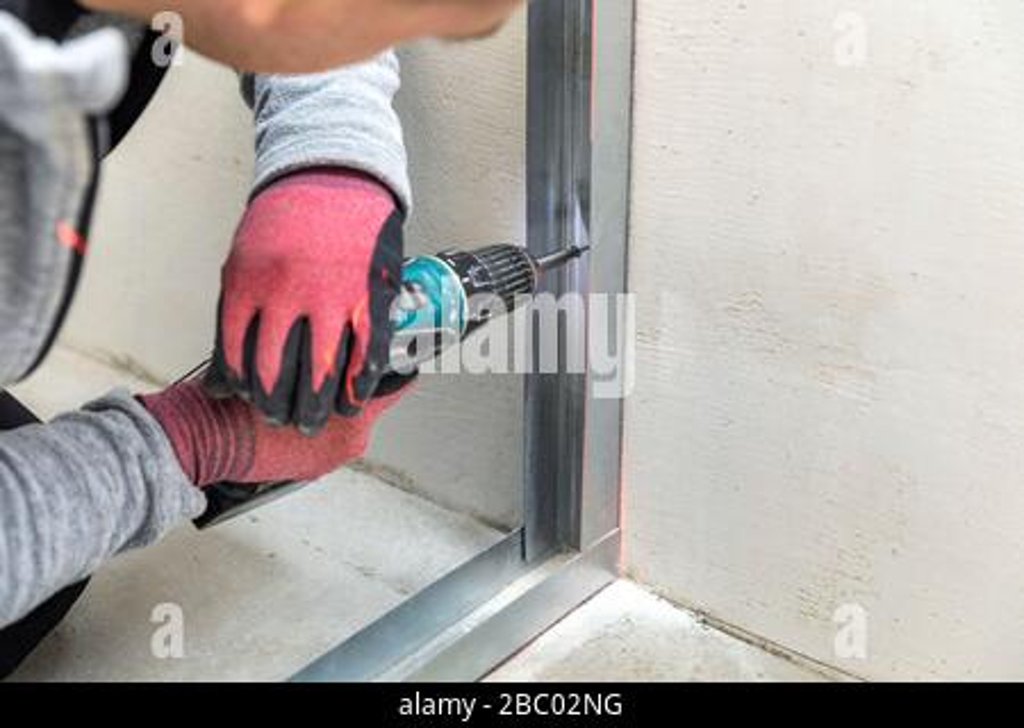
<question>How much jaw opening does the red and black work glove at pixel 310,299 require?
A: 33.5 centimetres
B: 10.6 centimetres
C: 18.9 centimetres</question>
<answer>B: 10.6 centimetres</answer>
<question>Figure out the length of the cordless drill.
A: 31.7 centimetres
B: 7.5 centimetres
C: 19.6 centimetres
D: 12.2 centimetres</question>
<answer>A: 31.7 centimetres</answer>
